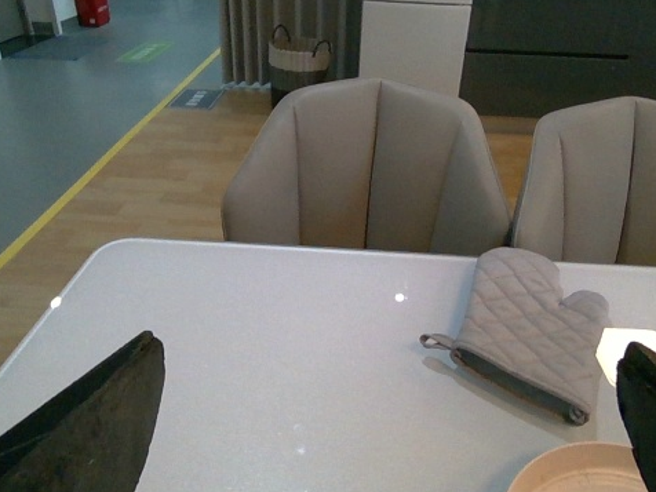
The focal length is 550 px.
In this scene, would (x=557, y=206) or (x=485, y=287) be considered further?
(x=557, y=206)

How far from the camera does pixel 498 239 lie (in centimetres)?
84.1

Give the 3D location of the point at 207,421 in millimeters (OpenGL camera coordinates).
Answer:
(-113, -165, -521)

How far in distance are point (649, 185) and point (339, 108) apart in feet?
1.688

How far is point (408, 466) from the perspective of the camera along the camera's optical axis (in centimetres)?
47.7

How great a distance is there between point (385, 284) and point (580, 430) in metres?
0.289

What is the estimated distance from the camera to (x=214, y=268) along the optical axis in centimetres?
74.8

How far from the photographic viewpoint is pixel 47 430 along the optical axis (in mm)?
73

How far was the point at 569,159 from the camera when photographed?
85.3 centimetres

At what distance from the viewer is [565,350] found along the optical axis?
0.560 metres

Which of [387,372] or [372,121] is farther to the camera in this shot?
[372,121]

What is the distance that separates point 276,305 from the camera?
26.70 inches

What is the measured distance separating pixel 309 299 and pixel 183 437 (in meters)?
0.238

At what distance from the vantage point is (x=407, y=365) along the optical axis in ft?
1.913

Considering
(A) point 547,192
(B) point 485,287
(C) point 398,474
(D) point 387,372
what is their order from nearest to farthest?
(C) point 398,474
(D) point 387,372
(B) point 485,287
(A) point 547,192

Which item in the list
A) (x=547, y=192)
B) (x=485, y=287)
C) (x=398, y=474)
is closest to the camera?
(x=398, y=474)

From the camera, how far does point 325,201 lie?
96.2 cm

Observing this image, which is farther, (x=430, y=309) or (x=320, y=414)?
(x=430, y=309)

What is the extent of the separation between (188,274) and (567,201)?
590 mm

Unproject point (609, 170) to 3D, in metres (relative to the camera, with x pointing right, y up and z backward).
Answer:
(0.448, 0.121, -0.862)

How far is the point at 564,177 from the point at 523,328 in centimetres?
37.1

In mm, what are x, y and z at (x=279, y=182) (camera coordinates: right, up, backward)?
(-82, 107, -926)
